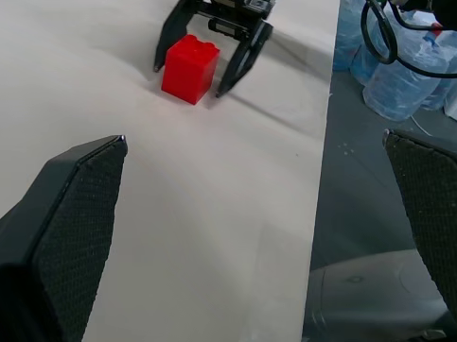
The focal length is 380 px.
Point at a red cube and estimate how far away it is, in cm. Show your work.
Location: (190, 62)
Opposite edges: (177, 96), (200, 41)
Size in the image = sqrt((200 - 177)**2 + (96 - 41)**2) = 60 px
True size ~ 4.7 cm
Depth = focal length * true size / size in the image = 380 * 4.7 / 60 = 29.8 cm
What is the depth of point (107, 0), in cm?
39.8
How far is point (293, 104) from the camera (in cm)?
34.2
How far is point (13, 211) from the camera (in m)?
0.06
